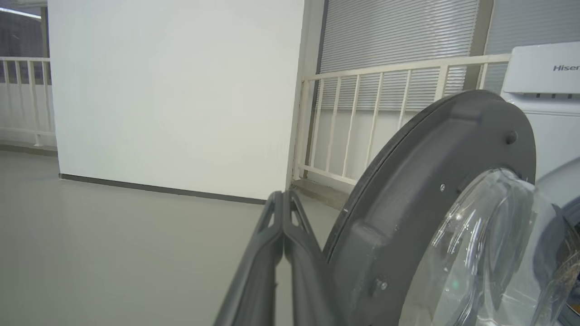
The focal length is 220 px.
[request] Guess how far point (172, 83) is from the lens. Round it.
[reply] roughly 1.4 m
[request] Guess how far point (126, 136) is from the lens. Round it.
[reply] roughly 1.5 m
[request] Guess how far point (432, 160) is from the lens. Round it.
[reply] roughly 0.2 m
